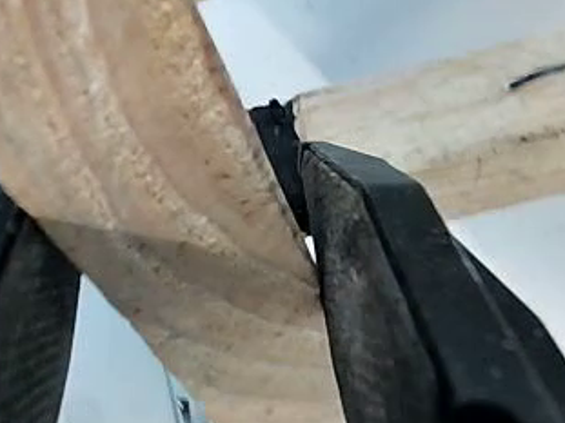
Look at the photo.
Input: How far back from the lens is the board at <11, 19>?
Output: About 5.3 cm.
Input: Camera distance of the surface at <247, 184>?
Output: Somewhere near 7.3 cm.
Input: Is the surface at <122, 207> or the surface at <287, 340> the nearer one?
Output: Should be the surface at <122, 207>.
Input: Distance of the surface at <418, 262> from the lens?
Output: Estimated at 6.6 cm.
Input: Looking at this photo, what's the depth of the surface at <191, 376>?
Output: I'd estimate 9.7 cm.
Input: what is distance of the surface at <206, 191> to the camera
Output: Approximately 7.1 cm.
Input: what is distance of the surface at <198, 267> to the camera
Output: Roughly 7.8 cm from the viewpoint.
Input: What's the straight distance from the surface at <247, 184> over to the board at <11, 19>?
Output: Around 3.5 cm, point to point.
